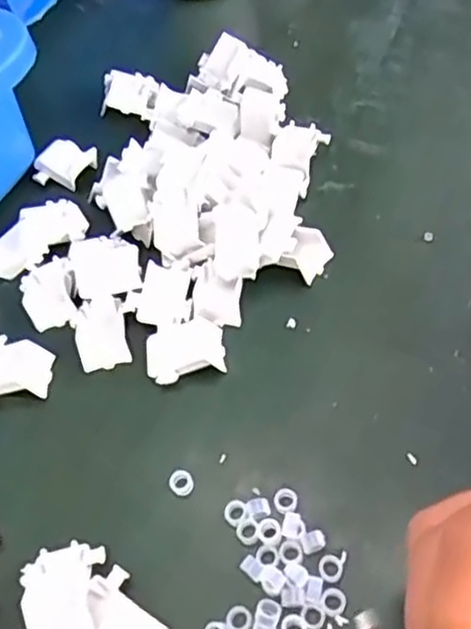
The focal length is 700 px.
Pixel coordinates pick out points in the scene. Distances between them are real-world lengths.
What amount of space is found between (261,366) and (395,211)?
0.11 meters

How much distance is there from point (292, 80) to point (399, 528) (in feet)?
0.83

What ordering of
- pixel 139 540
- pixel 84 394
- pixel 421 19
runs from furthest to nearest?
pixel 421 19
pixel 84 394
pixel 139 540

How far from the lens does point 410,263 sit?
331mm

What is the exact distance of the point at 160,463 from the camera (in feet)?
0.95

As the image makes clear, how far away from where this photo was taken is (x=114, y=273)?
330 millimetres

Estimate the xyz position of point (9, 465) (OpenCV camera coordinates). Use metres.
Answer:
(-0.094, 0.063, 0.298)

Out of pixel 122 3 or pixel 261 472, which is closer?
pixel 261 472

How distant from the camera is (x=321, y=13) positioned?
0.43m

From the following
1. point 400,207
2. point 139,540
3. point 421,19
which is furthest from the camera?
point 421,19

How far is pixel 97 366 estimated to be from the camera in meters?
0.32

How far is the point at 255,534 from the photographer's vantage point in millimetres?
267

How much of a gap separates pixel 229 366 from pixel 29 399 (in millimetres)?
89

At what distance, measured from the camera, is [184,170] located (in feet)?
1.12

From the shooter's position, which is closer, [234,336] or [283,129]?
[234,336]

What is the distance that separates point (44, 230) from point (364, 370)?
17.1 cm

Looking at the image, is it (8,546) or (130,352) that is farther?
(130,352)

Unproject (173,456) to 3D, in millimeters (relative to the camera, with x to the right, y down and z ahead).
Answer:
(-25, 58, 291)

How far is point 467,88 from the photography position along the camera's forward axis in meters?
0.39

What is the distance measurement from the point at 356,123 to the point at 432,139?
43mm

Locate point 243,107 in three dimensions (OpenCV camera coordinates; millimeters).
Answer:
(4, -111, 369)

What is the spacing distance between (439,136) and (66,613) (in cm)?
28.9

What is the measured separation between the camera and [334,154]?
14.61 inches
